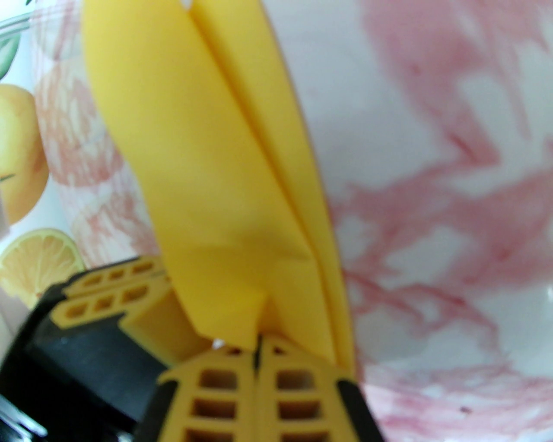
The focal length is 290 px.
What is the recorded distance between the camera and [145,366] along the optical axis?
0.235ft

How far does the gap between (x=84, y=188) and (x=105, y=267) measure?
137 mm

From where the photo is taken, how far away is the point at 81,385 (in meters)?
0.070

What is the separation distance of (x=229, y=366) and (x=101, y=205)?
0.168 metres

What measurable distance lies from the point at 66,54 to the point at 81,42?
47mm

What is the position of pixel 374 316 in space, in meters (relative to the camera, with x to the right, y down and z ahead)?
(0.029, 0.027, 0.066)

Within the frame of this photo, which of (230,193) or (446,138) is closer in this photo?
(446,138)

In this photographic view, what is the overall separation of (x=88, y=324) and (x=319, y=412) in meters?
0.068

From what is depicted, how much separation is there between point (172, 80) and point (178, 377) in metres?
0.076

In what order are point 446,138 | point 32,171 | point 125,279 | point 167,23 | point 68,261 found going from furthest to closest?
point 68,261 > point 32,171 > point 125,279 > point 167,23 > point 446,138

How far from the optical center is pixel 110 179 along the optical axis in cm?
15.2

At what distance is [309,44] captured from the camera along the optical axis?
49mm

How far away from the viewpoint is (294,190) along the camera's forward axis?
0.064m

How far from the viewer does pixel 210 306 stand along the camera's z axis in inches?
3.25

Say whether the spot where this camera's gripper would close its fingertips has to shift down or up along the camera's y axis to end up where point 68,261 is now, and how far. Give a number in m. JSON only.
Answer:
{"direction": "down", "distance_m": 0.055}

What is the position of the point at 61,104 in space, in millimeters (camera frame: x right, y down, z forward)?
(-174, -92, 190)

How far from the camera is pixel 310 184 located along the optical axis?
0.062 m

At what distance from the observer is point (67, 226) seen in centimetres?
46.8

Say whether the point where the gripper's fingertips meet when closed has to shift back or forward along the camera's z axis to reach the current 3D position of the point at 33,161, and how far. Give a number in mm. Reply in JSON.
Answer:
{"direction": "forward", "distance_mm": 307}

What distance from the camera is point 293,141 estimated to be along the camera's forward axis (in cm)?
6.0

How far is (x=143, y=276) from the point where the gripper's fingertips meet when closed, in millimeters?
52

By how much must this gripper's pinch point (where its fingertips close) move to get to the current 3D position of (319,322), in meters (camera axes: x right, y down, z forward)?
(0.014, -0.018, -0.017)

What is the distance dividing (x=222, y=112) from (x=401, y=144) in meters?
0.040

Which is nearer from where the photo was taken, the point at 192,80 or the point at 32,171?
the point at 192,80

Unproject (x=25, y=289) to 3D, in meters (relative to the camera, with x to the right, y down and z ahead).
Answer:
(-0.469, 0.158, 0.400)

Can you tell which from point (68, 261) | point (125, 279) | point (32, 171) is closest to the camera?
point (125, 279)

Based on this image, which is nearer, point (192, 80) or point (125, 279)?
point (192, 80)
